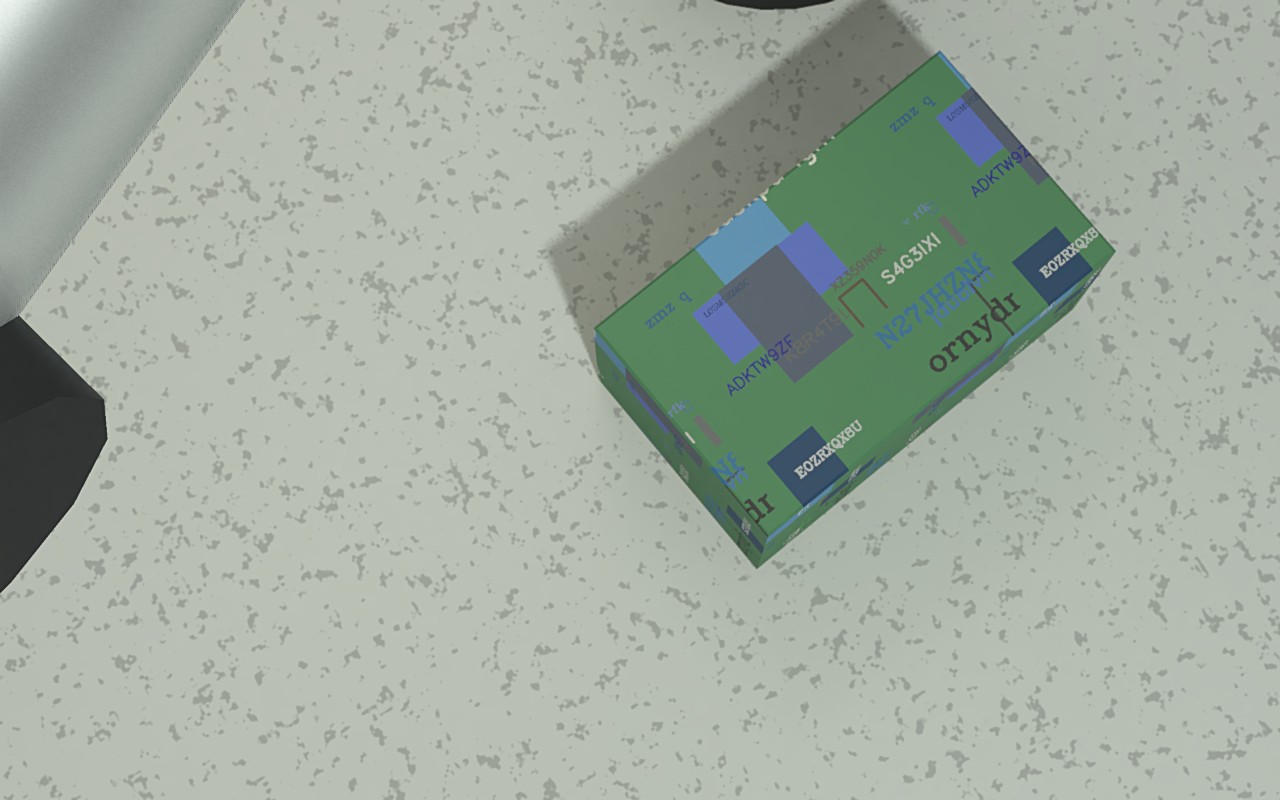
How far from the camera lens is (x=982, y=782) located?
731 millimetres

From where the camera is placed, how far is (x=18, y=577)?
742 mm

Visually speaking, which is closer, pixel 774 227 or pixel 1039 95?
pixel 774 227

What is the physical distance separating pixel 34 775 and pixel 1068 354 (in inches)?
12.35

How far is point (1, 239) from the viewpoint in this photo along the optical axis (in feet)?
1.265

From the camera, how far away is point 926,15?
30.33 inches

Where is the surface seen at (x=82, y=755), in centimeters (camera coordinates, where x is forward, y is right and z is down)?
(73.3, -15.5, 9.9)

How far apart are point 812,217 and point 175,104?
201 millimetres

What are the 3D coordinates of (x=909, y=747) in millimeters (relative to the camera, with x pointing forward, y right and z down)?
(733, 75, 97)

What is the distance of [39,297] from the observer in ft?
2.481

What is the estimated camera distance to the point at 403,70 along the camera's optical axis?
76.8 cm

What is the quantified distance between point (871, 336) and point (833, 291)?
0.050ft

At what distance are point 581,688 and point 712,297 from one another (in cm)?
12.5

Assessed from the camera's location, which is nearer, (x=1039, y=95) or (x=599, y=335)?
(x=599, y=335)

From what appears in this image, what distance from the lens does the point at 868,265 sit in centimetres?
68.2

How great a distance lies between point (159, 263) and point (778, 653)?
20.9 centimetres

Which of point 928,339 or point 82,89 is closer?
point 82,89

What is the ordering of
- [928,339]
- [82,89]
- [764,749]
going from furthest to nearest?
[764,749] > [928,339] > [82,89]

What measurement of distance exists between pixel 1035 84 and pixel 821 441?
0.505ft

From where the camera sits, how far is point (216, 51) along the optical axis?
2.524ft

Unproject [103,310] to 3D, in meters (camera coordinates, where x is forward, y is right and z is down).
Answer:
(0.756, -0.154, -0.026)

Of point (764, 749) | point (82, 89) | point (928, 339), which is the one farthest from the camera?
point (764, 749)

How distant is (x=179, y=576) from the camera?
0.742 metres
